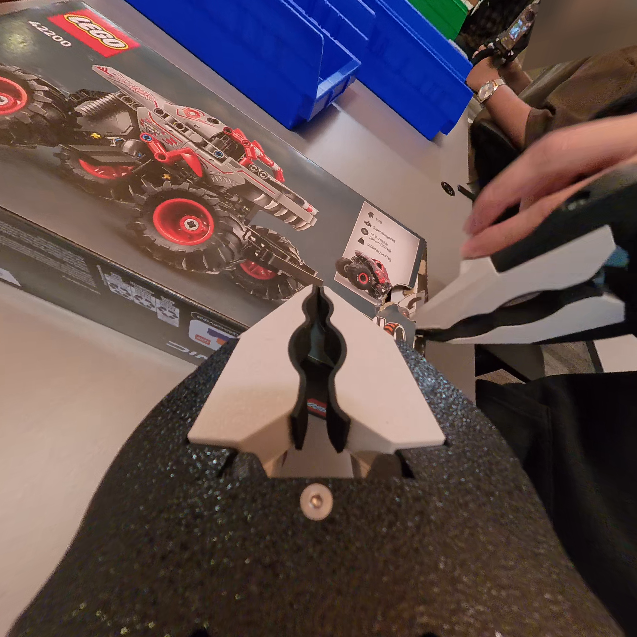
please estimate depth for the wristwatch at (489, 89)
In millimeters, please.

814 millimeters

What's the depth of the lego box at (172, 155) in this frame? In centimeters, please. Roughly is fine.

14 centimeters

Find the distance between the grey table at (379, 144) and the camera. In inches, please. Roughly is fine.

18 inches

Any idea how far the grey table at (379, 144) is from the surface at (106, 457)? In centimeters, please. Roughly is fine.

53 centimeters

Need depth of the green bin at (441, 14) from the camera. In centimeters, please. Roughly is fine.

106 centimeters

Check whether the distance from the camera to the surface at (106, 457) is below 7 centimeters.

no

